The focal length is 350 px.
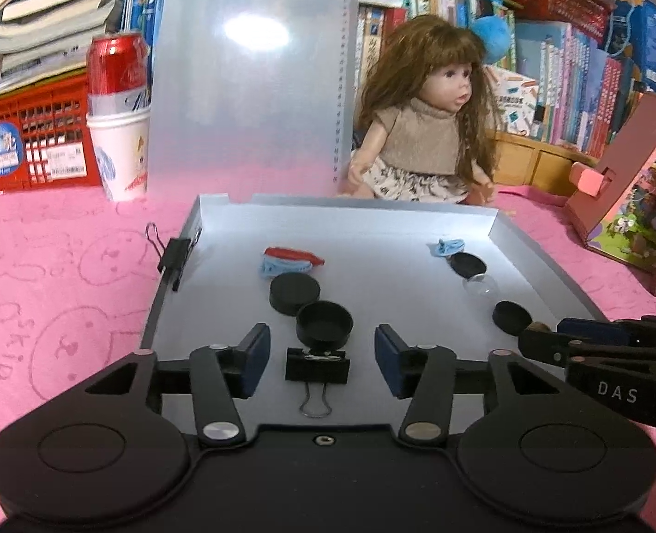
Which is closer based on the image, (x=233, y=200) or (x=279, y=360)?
(x=279, y=360)

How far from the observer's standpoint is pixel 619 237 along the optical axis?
0.34 meters

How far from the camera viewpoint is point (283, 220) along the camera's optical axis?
0.29 metres

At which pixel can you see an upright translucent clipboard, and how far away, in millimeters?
(252,77), 321 millimeters

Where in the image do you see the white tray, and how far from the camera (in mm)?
[553,276], 254 mm

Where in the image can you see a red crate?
[12,142]

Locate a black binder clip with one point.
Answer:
(317, 369)

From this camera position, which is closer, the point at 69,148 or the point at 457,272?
the point at 457,272

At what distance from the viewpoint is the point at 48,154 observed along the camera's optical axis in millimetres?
314

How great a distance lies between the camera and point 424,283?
264 millimetres

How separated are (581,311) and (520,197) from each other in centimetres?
31.8

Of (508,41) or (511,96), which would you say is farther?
(511,96)

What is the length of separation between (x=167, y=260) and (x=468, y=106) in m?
0.36

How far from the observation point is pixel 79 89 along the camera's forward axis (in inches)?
10.98

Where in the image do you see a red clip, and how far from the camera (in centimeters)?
(290, 255), 25.6 centimeters

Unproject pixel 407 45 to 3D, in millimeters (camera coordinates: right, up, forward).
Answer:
(82, 225, 293)

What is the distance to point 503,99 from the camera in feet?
1.39

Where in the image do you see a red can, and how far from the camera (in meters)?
(116,70), 0.241 meters

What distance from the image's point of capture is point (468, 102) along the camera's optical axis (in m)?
0.35

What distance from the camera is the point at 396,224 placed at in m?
0.32

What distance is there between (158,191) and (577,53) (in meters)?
0.70

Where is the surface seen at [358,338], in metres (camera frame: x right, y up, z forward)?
(0.019, -0.045, 0.211)

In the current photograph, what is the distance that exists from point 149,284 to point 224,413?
0.20 metres
